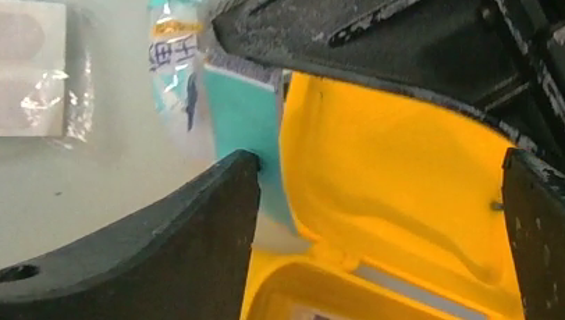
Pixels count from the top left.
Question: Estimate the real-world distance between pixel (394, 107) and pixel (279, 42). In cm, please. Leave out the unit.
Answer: 18.5

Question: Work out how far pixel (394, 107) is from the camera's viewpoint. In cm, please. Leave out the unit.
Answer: 34.7

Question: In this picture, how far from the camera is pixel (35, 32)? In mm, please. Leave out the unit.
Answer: 308

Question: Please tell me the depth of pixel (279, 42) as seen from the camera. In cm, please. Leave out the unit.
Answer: 17.5

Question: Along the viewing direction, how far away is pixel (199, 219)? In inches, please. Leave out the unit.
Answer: 4.2

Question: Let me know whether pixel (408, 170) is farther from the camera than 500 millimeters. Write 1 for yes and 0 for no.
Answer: 0

